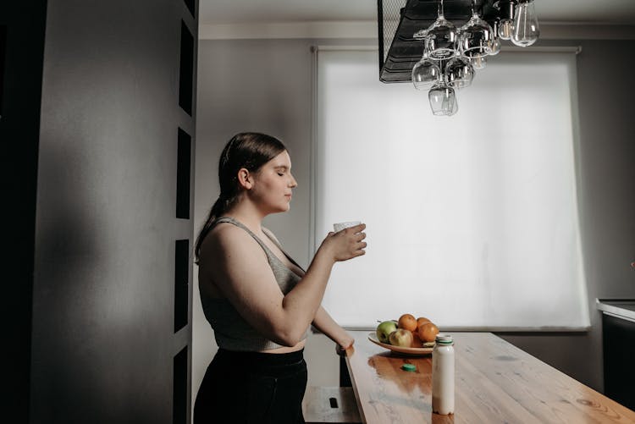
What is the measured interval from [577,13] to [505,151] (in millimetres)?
1001

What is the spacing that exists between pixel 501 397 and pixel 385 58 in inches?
51.6

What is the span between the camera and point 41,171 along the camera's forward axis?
711 millimetres

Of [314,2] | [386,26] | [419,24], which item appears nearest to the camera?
[419,24]

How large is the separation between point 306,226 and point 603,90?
7.20ft

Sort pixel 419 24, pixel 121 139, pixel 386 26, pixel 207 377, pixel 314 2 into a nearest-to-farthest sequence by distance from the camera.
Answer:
1. pixel 121 139
2. pixel 207 377
3. pixel 419 24
4. pixel 386 26
5. pixel 314 2

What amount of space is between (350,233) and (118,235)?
2.02 feet

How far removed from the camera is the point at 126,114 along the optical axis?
105cm

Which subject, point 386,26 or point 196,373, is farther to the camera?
point 196,373

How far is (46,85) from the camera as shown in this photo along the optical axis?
0.72m

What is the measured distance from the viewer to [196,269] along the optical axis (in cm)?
300

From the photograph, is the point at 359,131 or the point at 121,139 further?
the point at 359,131

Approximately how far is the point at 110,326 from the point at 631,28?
143 inches

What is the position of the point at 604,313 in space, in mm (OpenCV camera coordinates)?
(1838, 650, 2885)

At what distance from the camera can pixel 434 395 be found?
1131mm

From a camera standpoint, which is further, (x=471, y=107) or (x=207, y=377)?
(x=471, y=107)

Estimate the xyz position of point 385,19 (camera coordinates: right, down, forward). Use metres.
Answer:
(0.30, -0.84, 1.97)

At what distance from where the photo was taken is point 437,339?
1116mm

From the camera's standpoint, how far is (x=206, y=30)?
3.06 meters

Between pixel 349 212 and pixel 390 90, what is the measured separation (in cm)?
87

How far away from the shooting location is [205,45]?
3064mm

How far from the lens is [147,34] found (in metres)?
1.19

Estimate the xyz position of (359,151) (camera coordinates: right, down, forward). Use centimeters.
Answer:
(28, -40, 298)
